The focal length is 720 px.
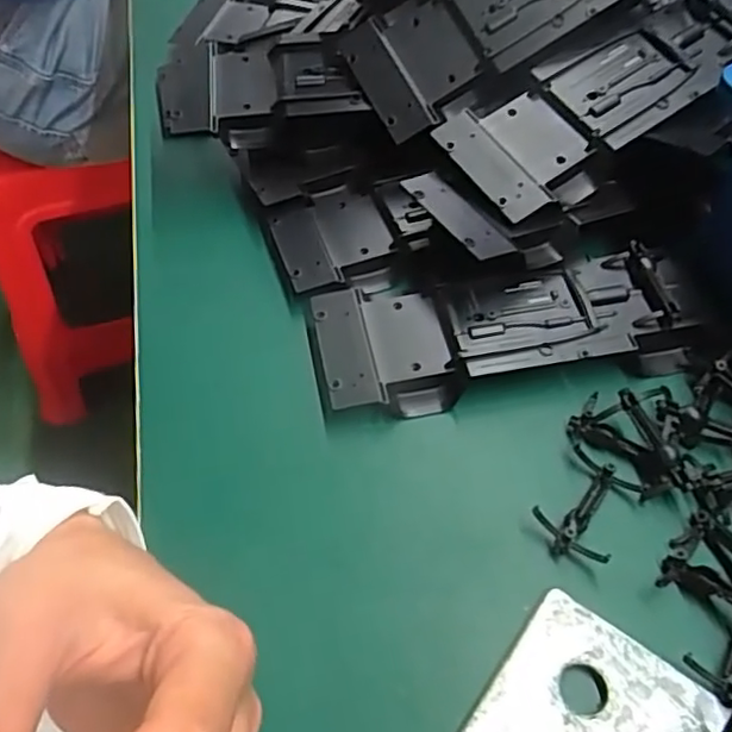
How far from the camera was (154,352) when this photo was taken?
51.0cm

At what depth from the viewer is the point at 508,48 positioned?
0.399 m

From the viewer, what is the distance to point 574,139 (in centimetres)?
38.3

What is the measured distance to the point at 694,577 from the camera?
301 mm

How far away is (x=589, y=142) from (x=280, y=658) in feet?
0.970

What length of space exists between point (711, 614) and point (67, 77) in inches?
30.73

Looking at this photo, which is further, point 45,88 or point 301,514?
point 45,88

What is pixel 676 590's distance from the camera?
1.015 feet

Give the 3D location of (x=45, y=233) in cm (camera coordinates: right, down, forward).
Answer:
(-67.4, -27.9, 147.8)

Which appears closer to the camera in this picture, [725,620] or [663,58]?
[725,620]

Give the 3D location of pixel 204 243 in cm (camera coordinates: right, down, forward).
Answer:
(-11.0, -8.3, 48.0)

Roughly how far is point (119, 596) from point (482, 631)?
0.498 ft

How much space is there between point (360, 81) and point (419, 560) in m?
0.271

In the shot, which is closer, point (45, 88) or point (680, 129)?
point (680, 129)

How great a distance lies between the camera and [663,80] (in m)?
0.392

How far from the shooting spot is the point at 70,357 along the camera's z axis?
1135mm

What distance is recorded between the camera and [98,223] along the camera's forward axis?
148.2cm

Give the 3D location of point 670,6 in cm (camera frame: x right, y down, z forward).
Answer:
(17.6, -20.8, 41.5)

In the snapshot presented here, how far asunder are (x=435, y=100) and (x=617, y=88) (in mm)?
99

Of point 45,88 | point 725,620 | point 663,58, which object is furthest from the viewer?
point 45,88

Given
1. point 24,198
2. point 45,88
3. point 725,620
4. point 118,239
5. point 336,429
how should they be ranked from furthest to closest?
point 118,239 → point 24,198 → point 45,88 → point 336,429 → point 725,620

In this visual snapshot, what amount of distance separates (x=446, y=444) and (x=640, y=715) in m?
0.133

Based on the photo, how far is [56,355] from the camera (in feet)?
3.684
